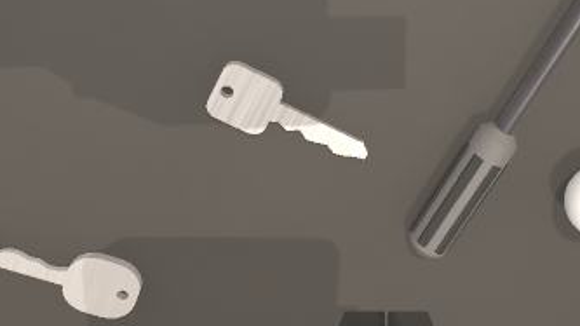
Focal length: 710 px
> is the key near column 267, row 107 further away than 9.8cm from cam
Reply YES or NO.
YES.
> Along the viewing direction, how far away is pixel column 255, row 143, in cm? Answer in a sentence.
From where the picture was taken, pixel column 255, row 143 is about 23.4cm away.
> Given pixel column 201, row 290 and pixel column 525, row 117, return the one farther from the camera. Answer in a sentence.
Of pixel column 201, row 290 and pixel column 525, row 117, the one farther from the camera is pixel column 201, row 290.
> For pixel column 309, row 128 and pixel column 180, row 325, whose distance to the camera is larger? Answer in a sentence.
Ranking pixel column 309, row 128 and pixel column 180, row 325 by depth, the farther comes out as pixel column 180, row 325.
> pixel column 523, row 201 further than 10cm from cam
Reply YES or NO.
YES.
